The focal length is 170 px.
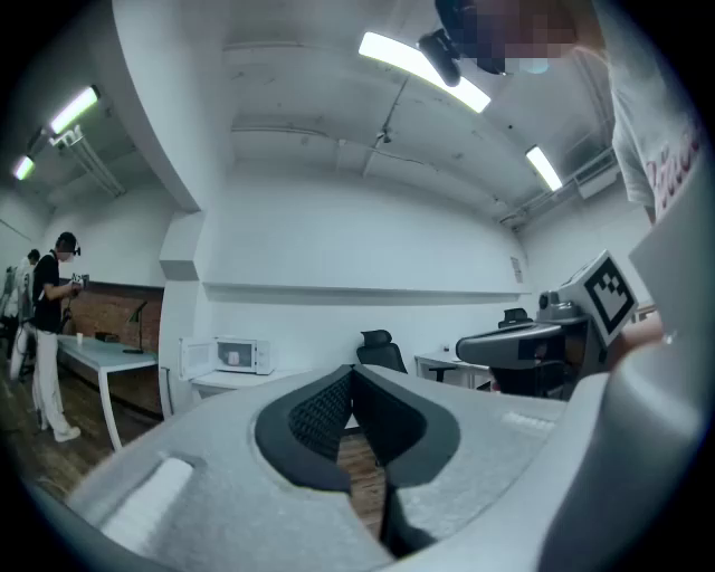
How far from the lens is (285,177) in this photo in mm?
1776

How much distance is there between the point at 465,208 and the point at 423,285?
2082 mm

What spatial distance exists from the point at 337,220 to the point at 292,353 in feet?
4.76

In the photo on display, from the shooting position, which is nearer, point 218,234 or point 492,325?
point 218,234

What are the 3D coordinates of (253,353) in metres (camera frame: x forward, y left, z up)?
(1.071, 0.751, -0.522)

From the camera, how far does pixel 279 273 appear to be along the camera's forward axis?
1.46 metres

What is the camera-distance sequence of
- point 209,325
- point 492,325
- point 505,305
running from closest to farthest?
point 209,325 < point 492,325 < point 505,305

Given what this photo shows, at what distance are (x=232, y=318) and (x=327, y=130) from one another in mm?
2329

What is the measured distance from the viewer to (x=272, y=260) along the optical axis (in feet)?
4.81

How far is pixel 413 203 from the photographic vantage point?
2241 mm

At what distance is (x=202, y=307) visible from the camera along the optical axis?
1226mm

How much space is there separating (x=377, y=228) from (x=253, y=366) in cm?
183.0

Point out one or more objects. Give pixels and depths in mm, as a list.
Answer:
- cup [231, 359]: 1043 mm

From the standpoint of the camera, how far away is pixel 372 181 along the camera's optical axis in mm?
2139

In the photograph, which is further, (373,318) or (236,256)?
(373,318)

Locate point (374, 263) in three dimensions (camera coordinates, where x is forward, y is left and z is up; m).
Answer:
(1.762, -0.207, 0.211)

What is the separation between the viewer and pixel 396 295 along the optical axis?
6.237ft

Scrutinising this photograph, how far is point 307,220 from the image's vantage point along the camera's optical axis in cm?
169.0
